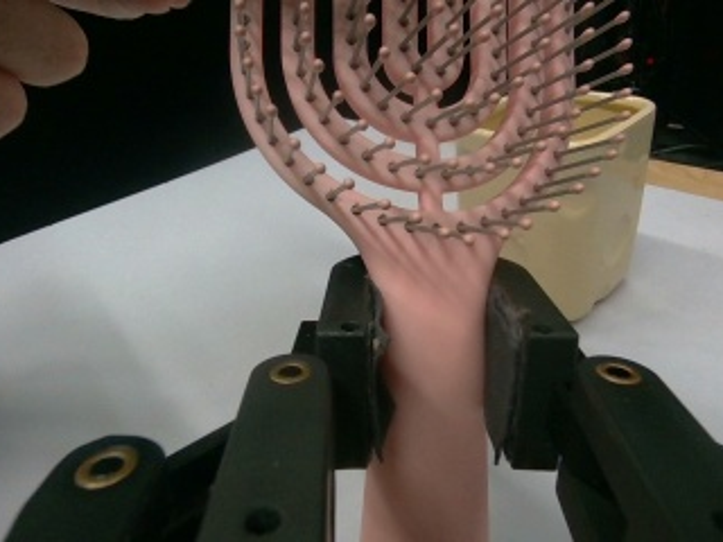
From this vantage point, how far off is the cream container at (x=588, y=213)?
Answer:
Approximately 230 mm
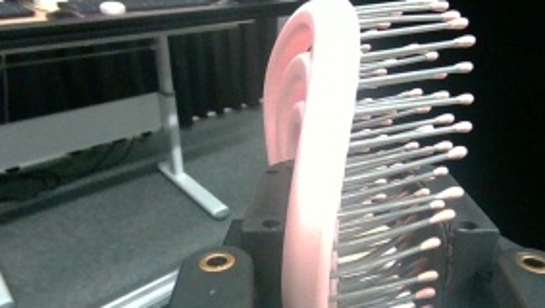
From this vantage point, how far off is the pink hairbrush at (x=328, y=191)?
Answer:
Approximately 66 mm
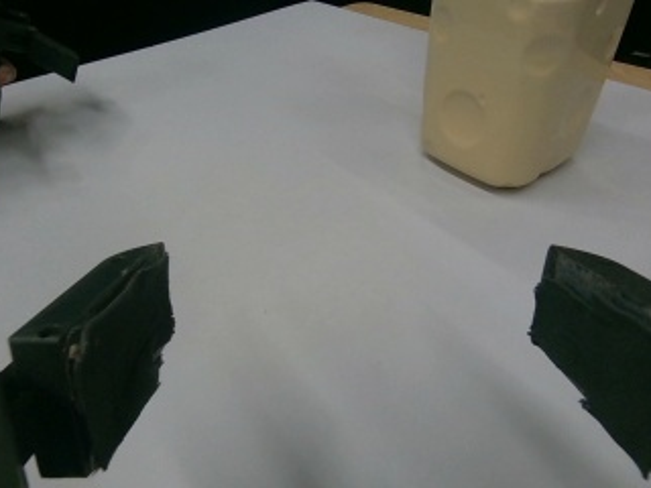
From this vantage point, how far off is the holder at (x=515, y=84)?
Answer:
Approximately 227 mm
